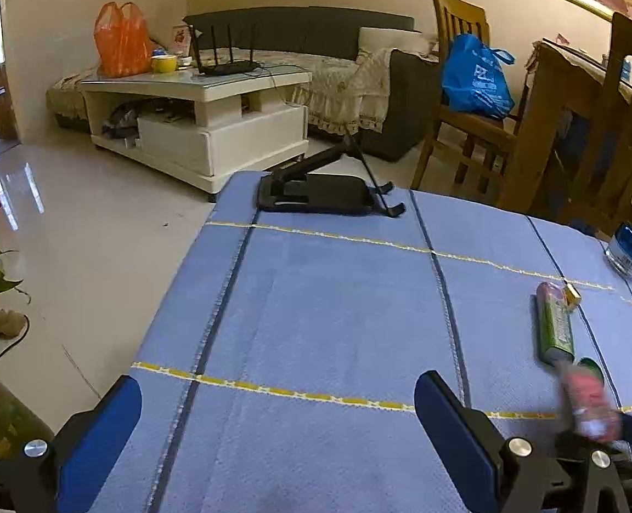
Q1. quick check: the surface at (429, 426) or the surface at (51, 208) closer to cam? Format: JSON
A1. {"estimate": "surface at (429, 426)"}

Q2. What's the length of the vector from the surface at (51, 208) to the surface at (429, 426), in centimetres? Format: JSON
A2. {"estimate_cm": 159.7}

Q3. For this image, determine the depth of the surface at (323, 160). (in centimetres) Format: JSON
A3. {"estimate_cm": 32.1}

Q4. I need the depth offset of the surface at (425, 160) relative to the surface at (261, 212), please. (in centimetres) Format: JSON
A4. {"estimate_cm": 101.7}

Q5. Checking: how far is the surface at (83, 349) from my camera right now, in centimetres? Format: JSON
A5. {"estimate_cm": 63.5}

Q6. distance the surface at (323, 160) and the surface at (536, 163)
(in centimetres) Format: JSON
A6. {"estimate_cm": 73.6}

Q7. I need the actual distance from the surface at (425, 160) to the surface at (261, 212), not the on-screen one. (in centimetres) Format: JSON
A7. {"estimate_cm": 119.8}

